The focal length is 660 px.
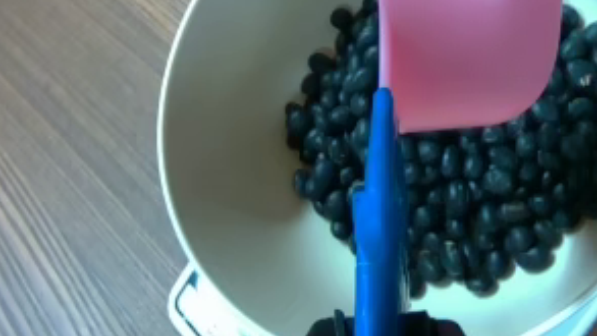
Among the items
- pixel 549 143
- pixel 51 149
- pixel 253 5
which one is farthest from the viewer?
pixel 51 149

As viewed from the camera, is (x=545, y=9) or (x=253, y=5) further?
(x=253, y=5)

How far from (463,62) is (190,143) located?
0.13 metres

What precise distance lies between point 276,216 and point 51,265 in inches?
7.50

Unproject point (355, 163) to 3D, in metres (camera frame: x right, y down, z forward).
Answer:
(0.022, -0.002, 0.247)

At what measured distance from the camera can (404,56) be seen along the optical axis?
5.00 inches

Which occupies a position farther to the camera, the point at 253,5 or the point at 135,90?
the point at 135,90

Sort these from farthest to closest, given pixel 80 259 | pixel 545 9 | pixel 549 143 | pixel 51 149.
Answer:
1. pixel 51 149
2. pixel 80 259
3. pixel 549 143
4. pixel 545 9

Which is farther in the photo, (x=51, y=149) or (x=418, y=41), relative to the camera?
(x=51, y=149)

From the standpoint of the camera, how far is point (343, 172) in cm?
24.8

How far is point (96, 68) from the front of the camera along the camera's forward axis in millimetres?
410

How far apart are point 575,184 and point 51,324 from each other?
0.29m

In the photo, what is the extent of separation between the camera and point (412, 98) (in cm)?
13.2

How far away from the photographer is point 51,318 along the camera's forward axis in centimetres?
38.0

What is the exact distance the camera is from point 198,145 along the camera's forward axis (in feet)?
0.78

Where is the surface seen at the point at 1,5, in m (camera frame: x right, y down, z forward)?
(-0.201, -0.113, 0.474)

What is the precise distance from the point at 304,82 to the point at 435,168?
0.236 ft

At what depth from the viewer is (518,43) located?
4.91 inches

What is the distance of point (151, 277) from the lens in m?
0.35

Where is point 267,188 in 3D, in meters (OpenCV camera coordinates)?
(-0.010, 0.007, 0.255)

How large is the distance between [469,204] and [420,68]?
0.11m

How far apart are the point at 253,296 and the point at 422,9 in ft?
0.38

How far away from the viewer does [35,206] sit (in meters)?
0.41
